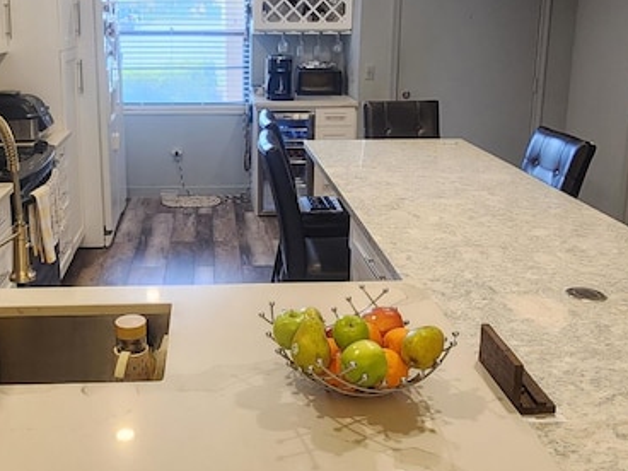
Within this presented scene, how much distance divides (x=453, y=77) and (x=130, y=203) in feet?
9.08

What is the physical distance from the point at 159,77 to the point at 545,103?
3074mm

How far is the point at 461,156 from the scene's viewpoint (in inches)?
143

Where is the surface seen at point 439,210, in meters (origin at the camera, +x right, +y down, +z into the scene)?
(0.44, -0.09, 2.61)

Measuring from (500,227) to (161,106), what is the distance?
4.08 metres

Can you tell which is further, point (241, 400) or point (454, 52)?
point (454, 52)

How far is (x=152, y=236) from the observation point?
200 inches

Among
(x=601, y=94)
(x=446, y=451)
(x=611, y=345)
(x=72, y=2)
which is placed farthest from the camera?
(x=601, y=94)

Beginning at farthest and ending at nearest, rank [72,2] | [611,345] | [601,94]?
1. [601,94]
2. [72,2]
3. [611,345]

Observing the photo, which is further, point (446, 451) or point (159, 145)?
point (159, 145)

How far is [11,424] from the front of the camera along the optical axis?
1159 millimetres

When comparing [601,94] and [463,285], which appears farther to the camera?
[601,94]

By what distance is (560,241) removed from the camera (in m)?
2.31

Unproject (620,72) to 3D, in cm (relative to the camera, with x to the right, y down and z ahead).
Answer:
(200, -108, 489)

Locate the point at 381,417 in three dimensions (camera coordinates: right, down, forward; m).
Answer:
(0.11, 0.30, 1.23)

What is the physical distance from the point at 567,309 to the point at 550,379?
37 cm

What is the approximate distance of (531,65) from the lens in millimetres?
5589

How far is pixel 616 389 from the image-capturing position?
1448mm

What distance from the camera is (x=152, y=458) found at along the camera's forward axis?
1093 millimetres

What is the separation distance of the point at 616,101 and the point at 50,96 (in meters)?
3.65

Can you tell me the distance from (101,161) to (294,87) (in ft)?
5.89

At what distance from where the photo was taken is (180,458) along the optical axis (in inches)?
43.2

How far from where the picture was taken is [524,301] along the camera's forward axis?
72.3 inches
